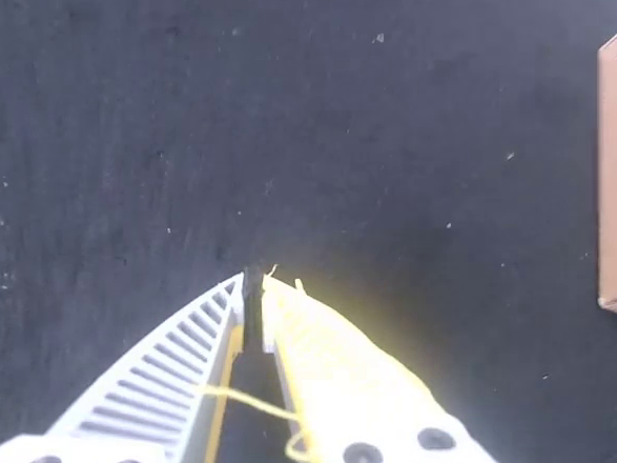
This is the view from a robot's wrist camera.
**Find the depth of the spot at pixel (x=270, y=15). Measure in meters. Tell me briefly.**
The spot at pixel (x=270, y=15) sits 0.224 meters from the camera.

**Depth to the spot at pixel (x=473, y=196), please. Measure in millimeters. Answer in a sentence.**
The camera sees the spot at pixel (x=473, y=196) at a depth of 216 millimeters.

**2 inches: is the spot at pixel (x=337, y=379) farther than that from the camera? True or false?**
true

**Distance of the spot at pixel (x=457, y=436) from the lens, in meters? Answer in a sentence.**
The spot at pixel (x=457, y=436) appears at a camera distance of 0.077 meters.

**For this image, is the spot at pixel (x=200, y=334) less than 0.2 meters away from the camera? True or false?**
true

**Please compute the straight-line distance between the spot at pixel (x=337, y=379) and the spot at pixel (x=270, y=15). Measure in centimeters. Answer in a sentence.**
As the crow flies, the spot at pixel (x=337, y=379) to the spot at pixel (x=270, y=15) is 18.7 centimeters.

